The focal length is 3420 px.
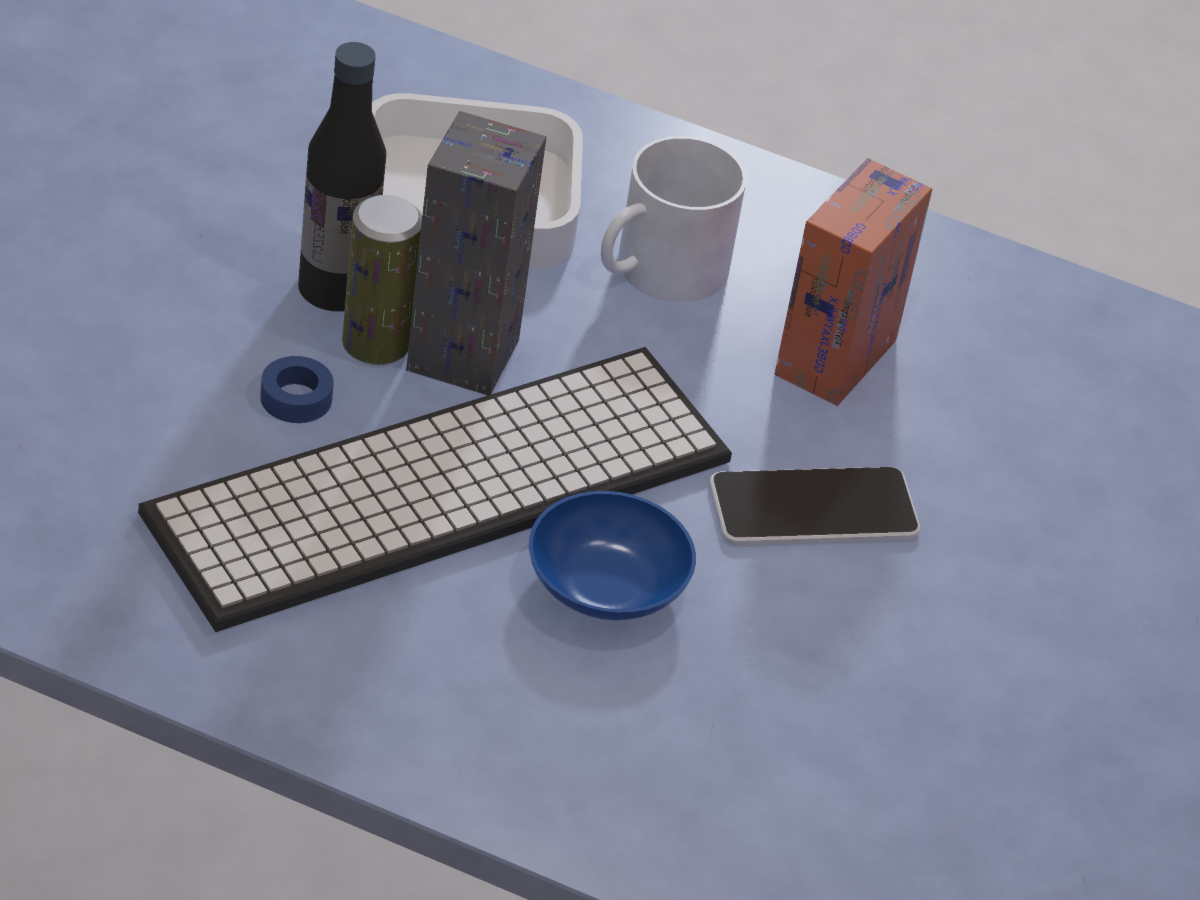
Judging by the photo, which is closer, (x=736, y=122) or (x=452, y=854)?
(x=452, y=854)

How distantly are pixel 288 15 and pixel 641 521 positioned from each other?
67.3 cm

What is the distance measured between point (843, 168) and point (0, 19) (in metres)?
1.498

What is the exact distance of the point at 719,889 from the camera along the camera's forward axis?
2.314 meters

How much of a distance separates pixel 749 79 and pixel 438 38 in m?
1.361

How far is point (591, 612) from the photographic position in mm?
2447

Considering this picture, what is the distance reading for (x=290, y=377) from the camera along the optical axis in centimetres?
261.6

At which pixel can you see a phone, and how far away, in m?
(813,506), 2.580 m

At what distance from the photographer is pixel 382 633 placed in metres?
2.447

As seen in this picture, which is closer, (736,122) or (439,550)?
(439,550)

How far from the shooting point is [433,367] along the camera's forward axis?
8.648 feet

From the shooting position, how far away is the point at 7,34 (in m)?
2.891

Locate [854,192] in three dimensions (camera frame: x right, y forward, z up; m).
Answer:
(0.195, 2.616, 0.197)

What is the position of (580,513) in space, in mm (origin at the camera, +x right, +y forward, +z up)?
(-14, 2528, -47)

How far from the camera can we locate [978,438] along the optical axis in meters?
2.669

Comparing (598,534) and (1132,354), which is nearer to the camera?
(598,534)

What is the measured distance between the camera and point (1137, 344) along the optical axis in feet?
9.095

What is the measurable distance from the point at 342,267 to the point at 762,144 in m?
1.594
